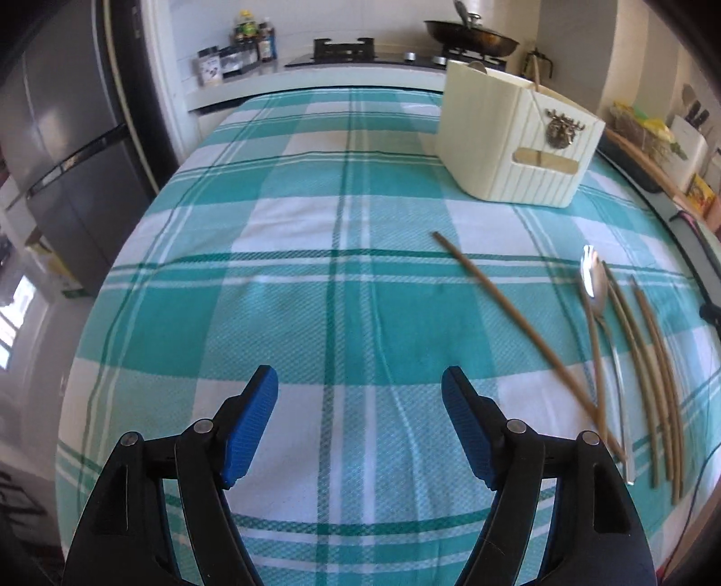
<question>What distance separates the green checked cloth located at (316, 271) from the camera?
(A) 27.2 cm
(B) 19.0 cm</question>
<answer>B</answer>
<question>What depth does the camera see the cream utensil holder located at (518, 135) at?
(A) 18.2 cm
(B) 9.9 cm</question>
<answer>A</answer>
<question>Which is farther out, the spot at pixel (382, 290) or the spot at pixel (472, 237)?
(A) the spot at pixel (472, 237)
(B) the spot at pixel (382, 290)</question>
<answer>A</answer>
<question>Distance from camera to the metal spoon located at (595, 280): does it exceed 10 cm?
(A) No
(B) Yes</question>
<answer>B</answer>
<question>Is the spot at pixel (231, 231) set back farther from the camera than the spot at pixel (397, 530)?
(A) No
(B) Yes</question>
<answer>B</answer>
